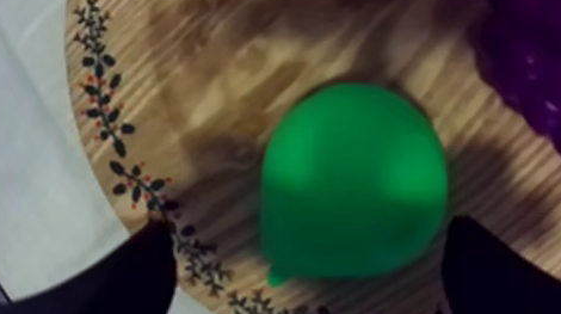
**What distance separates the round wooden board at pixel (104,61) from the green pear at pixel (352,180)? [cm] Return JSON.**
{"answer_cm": 13.3}

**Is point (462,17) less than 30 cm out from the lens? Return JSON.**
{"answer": true}

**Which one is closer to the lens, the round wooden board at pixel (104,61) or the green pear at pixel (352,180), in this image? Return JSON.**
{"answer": "green pear"}

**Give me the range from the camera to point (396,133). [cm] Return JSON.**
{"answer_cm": 13.2}

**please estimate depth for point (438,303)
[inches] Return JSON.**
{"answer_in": 7.0}

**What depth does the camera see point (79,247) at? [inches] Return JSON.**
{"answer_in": 9.1}

